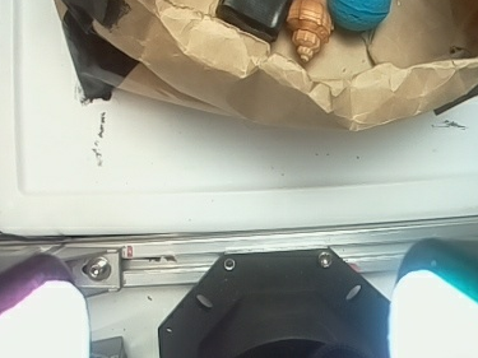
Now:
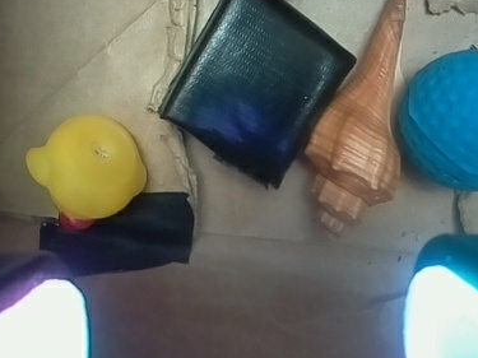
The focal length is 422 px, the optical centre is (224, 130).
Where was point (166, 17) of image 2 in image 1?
out of view
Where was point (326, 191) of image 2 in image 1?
[299, 34]
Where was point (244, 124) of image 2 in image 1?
[257, 7]
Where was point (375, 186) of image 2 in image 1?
[319, 23]
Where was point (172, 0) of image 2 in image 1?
out of view
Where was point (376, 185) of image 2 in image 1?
[320, 23]
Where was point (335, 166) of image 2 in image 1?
[301, 17]
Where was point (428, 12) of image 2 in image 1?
out of view
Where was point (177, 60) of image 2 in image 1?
out of view
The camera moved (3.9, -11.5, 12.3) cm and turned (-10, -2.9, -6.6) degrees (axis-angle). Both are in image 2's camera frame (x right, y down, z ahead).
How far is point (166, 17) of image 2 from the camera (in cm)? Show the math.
Same point in image 1: out of view, so can't triangulate
Estimated depth ~ 13.8 cm
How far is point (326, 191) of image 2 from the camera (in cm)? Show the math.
Same point in image 1: (299, 34)
Lens distortion: small
With the camera's turn undone = (299, 34) rotated by (10, 2.9, 6.6) degrees = (342, -38)
Disparity in y = -38 - 191 = -229 px
Pixels from centre = -38 - 130 = -168 px
Depth = (focal length * move down - pixels from centre * move ahead) / disparity = (422 * (-11.5) - (-168) * 12.3) / (-229) = (-4853 - (-2066.4)) / (-229) = -2786.6 / (-229) = 12.2 cm
